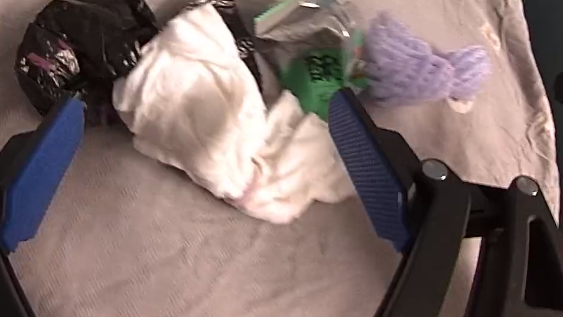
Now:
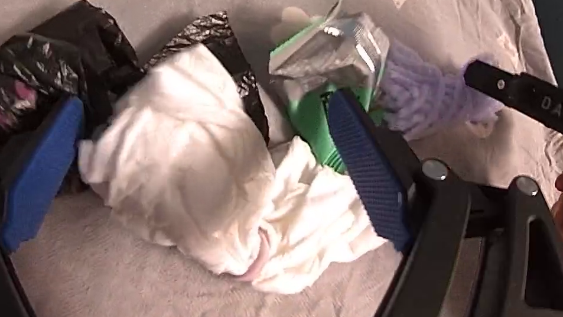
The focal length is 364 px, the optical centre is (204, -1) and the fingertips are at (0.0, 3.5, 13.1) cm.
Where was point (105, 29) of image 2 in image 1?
out of view
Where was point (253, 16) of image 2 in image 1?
out of view
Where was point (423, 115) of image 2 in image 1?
[403, 87]
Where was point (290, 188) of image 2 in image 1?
[279, 130]
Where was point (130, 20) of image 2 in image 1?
out of view
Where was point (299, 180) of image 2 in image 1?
[287, 124]
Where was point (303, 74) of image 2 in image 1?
[286, 38]
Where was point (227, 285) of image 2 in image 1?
[227, 213]
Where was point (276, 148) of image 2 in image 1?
[268, 99]
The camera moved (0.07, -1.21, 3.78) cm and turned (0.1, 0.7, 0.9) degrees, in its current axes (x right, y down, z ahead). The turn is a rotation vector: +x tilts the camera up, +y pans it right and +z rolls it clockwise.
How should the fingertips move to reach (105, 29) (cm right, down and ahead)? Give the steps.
Same point in image 1: out of view, so can't triangulate
Depth by eye ≈ 14.1 cm
Right of the camera ≈ -4.0 cm
Down from the camera ≈ 1.2 cm
From the fingertips = (right, down, depth) − fingertips = (-4.0, 1.2, 14.1) − (0.0, 3.5, 13.1) = (-4.0, -2.3, 1.0) cm
Between the fingers? no
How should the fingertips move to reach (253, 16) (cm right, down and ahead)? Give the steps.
Same point in image 1: out of view, so can't triangulate
Depth by eye ≈ 20.9 cm
Right of the camera = (x − centre x) × depth / focal length = (253 − 204) × 20.9 / 364 = 2.8 cm
Down from the camera = (y − centre y) × depth / focal length = (16 − (-1)) × 20.9 / 364 = 1.0 cm
From the fingertips = (right, down, depth) − fingertips = (2.8, 1.0, 20.9) − (0.0, 3.5, 13.1) = (2.8, -2.5, 7.8) cm
Between the fingers? no
